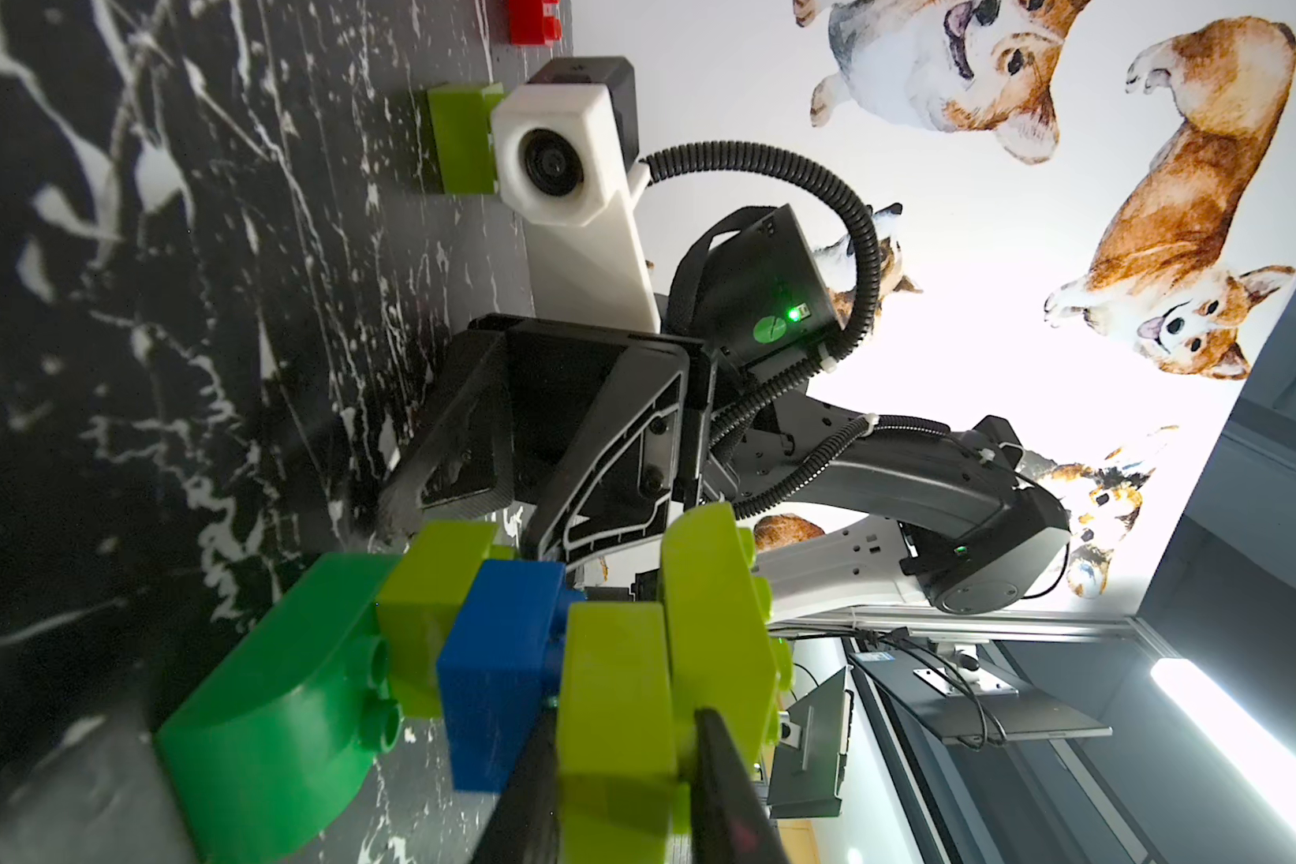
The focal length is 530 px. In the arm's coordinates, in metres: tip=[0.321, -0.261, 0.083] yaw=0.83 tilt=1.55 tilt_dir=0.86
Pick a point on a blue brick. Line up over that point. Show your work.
Blue brick: pixel (491, 667)
Where the gripper would land: (329, 727)
Gap right in the picture ≈ 0.009 m
Gap up in the picture ≈ 0.005 m
Picture right, in the arm's axes = (cos(yaw), sin(yaw)) = (cos(0.83), sin(0.83)) = (0.675, 0.738)
Picture up, in the arm's axes = (-sin(yaw), cos(yaw)) = (-0.738, 0.675)
Move = gap right × picture right + gap up × picture up = 0.009 × (0.675, 0.738) + 0.005 × (-0.738, 0.675) = (0.002, 0.010) m
New position = tip + move = (0.321, -0.261) + (0.002, 0.010) = (0.323, -0.251) m
Length of the move = √(0.002² + 0.010²) = 0.010 m
Lined up before moving (within 0.02 m)? 0.010 < 0.02, so yes
